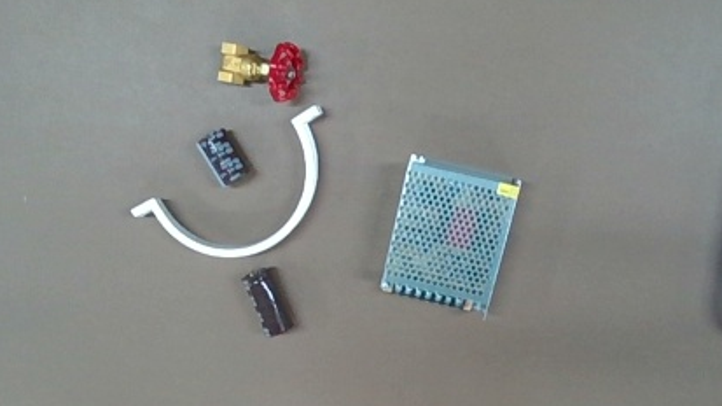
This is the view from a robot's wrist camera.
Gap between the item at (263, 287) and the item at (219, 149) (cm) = 8.4 cm
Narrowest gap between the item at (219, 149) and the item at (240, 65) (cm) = 3.8 cm
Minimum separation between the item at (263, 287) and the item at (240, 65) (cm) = 15.3 cm
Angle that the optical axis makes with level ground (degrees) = 84 degrees
